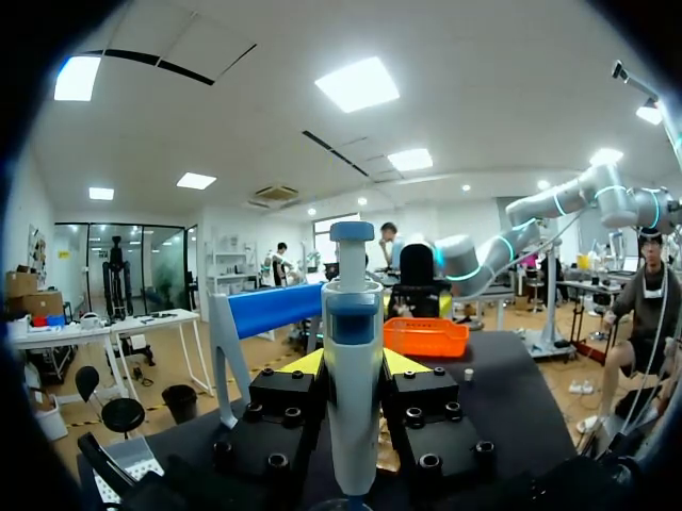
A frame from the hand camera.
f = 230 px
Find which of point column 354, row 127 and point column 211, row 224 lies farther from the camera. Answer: point column 211, row 224
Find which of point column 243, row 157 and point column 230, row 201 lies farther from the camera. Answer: point column 230, row 201
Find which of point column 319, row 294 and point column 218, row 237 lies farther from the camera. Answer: point column 218, row 237
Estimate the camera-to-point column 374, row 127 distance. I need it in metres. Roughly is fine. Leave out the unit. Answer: 2.3
